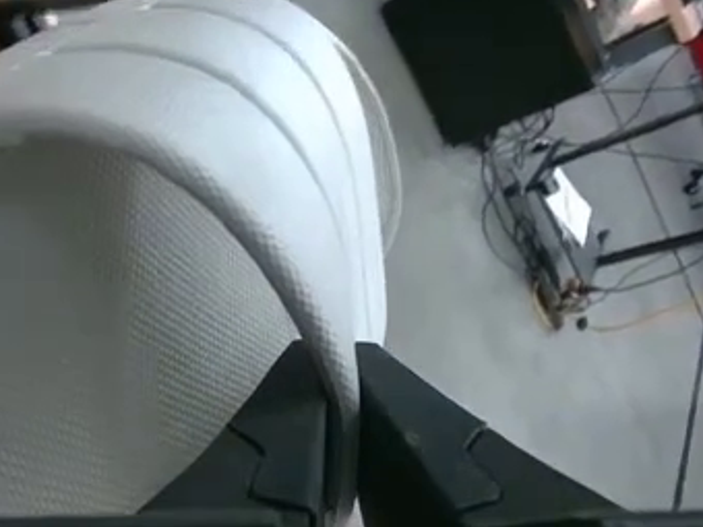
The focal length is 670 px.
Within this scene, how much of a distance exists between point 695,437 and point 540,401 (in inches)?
65.56

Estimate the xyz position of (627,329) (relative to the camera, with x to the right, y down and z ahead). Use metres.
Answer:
(1.362, 0.328, 3.506)

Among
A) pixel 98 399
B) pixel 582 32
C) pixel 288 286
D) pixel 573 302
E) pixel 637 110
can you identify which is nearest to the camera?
pixel 288 286

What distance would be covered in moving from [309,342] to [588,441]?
2966mm

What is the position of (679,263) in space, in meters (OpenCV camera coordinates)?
(1.885, -0.002, 4.098)

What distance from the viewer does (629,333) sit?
3514 mm

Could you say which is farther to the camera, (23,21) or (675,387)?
(675,387)

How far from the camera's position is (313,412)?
3.12 inches

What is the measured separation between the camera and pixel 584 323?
3015mm

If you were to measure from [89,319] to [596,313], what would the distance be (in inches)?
131.17

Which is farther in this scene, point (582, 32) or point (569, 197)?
point (569, 197)

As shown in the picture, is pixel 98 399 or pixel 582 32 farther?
pixel 582 32

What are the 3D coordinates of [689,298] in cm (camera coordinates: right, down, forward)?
(199.3, 20.7, 420.7)

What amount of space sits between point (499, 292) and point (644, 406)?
52.71 inches

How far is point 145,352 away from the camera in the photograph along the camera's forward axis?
0.426ft

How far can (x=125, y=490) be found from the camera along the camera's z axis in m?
0.128

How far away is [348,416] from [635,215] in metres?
3.943

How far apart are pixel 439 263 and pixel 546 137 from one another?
106.1 cm

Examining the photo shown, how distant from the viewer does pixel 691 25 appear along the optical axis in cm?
232.5

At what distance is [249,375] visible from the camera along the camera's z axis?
13.5 centimetres

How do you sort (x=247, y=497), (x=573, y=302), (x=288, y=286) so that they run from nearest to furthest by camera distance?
(x=247, y=497), (x=288, y=286), (x=573, y=302)

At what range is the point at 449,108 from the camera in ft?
8.166

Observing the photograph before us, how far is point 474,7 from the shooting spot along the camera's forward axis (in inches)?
90.68
